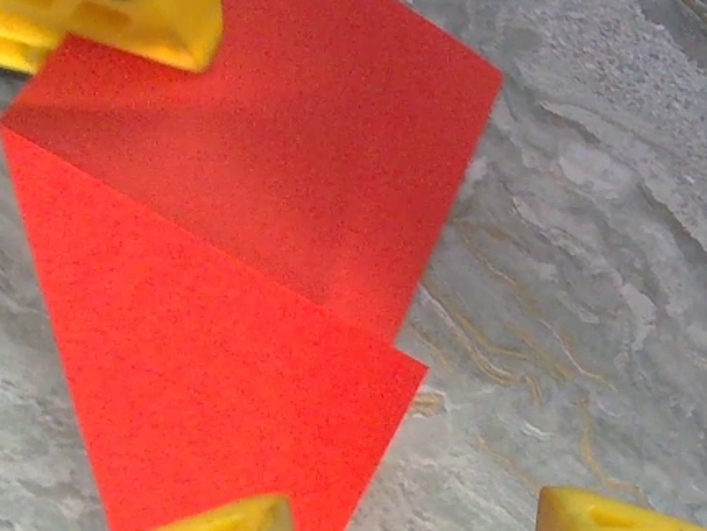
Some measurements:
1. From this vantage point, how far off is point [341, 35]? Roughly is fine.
In this image, the depth of point [341, 35] is roughly 18cm.
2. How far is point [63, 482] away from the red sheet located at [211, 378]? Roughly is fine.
The red sheet located at [211, 378] lies at a distance from point [63, 482] of about 4cm.
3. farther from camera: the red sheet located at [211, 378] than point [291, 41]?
Nope
